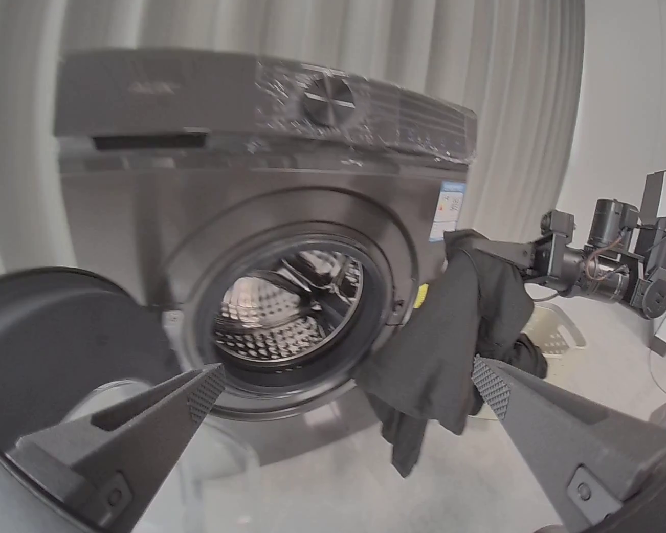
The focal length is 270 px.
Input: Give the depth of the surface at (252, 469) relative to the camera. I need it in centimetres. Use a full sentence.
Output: The distance between the lens and the surface at (252, 469) is 56.7 cm.
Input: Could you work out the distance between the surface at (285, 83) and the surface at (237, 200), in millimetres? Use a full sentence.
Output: The surface at (285, 83) and the surface at (237, 200) are 139 mm apart.
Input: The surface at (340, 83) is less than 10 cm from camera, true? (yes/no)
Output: No
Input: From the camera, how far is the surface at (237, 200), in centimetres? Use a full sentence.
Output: From the lens, the surface at (237, 200) is about 28.3 cm away.
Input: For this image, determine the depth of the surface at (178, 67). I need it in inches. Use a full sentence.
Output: The distance from the camera to the surface at (178, 67) is 7.6 in.
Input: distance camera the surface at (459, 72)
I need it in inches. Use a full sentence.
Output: The surface at (459, 72) sits 31.0 in from the camera.
